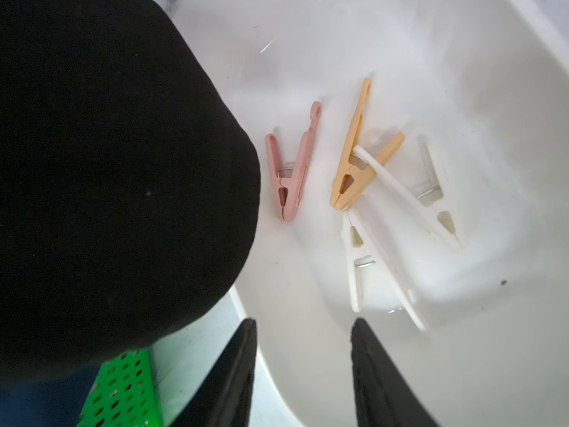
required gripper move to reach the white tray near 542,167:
11 cm to the right; 4 cm up; 5 cm forward
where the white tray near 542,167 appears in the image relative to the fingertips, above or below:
above
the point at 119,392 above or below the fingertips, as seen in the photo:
below
